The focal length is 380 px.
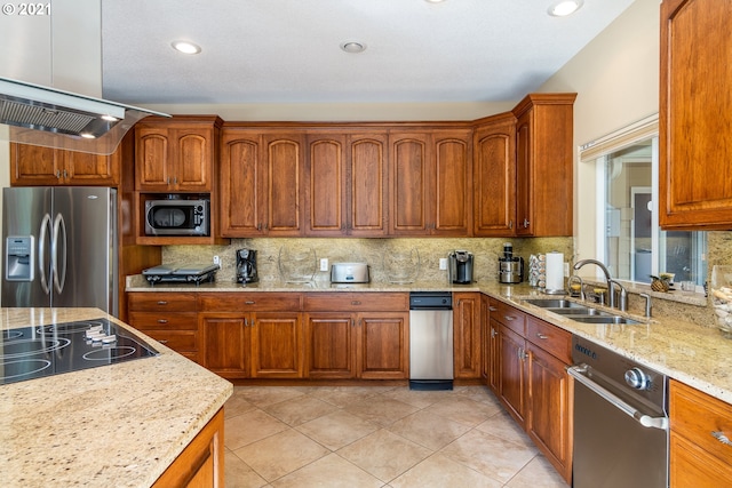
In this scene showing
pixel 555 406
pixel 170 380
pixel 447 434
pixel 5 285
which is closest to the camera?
pixel 170 380

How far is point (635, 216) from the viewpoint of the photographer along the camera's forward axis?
8.23 feet

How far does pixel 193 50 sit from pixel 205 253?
6.34 feet

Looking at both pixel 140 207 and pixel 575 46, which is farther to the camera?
pixel 140 207

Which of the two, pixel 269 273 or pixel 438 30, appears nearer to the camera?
pixel 438 30

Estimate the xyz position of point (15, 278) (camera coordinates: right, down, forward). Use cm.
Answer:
(-288, 28, 309)

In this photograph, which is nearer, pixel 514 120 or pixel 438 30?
pixel 438 30

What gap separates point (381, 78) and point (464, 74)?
711mm

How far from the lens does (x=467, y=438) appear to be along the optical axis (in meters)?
2.47

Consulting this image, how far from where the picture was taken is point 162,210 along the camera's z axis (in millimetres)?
3518

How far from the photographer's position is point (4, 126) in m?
1.60

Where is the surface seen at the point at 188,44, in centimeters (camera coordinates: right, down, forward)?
(-127, -143, 269)

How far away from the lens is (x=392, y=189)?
11.8ft

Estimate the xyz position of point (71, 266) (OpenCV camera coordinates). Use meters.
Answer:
(-2.44, 0.19, 3.12)

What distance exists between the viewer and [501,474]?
2.08 meters

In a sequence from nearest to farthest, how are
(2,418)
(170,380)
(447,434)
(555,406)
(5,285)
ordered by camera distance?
1. (2,418)
2. (170,380)
3. (555,406)
4. (447,434)
5. (5,285)

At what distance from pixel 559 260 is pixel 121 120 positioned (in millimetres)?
2848

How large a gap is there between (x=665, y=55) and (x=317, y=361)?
10.0 feet

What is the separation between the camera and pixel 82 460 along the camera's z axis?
0.70 metres

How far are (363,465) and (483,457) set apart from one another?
28.4 inches

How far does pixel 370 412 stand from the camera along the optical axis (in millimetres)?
2863

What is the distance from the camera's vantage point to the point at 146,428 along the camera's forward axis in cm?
83

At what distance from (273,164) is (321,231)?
794 mm
